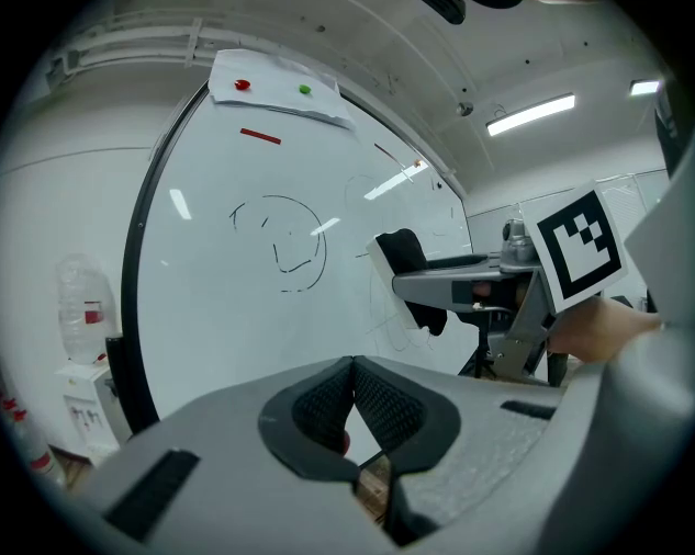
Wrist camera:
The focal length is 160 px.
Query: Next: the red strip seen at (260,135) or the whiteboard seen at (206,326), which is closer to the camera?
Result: the whiteboard
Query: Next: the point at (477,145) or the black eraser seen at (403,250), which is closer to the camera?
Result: the black eraser seen at (403,250)
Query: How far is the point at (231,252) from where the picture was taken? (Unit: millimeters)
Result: around 163 millimeters
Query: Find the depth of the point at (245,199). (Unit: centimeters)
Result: around 17.5 centimeters
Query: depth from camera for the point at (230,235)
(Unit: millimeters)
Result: around 163 millimeters
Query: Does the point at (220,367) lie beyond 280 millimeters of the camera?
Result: no
